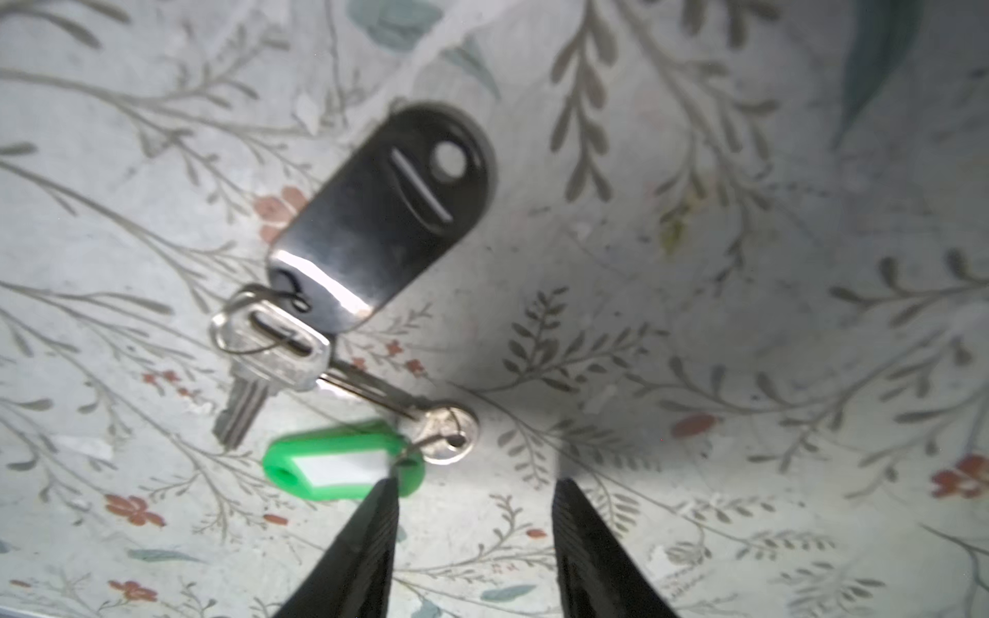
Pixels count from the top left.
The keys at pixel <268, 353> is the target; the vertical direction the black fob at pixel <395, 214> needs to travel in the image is down.
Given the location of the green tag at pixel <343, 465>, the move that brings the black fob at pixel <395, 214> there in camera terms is 1 in left, 2 in down and 1 in forward.
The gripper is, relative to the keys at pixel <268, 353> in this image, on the right.
